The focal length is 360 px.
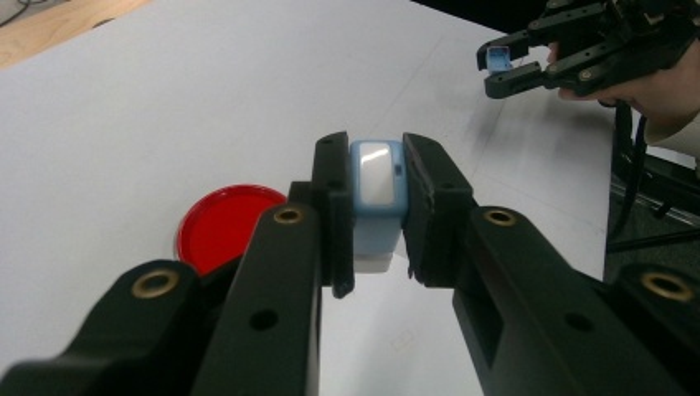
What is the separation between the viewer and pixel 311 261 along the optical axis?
0.216ft

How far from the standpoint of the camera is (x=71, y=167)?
0.252 metres

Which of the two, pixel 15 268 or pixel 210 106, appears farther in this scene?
pixel 210 106

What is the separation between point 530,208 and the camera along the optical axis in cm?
27.9

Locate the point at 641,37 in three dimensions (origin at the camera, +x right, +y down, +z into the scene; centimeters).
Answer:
(19.7, -10.9, 24.1)

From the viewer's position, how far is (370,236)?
4.30 inches

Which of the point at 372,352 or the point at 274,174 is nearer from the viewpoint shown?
the point at 372,352

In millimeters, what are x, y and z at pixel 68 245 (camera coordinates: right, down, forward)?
(-174, 29, 219)

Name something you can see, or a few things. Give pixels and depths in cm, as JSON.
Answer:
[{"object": "pale blue block", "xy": [377, 185], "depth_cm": 10.2}, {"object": "red dish", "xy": [225, 225], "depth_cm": 22.5}]

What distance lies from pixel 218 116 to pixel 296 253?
263 mm

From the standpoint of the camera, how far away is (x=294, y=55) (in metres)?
0.362

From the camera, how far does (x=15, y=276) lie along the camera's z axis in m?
0.205

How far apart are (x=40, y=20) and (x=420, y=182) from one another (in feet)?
1.579

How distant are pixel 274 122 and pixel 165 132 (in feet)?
0.279

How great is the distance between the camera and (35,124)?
270 millimetres

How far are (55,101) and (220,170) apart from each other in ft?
0.503

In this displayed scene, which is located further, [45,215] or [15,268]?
[45,215]

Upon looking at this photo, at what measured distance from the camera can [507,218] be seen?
7.9 cm
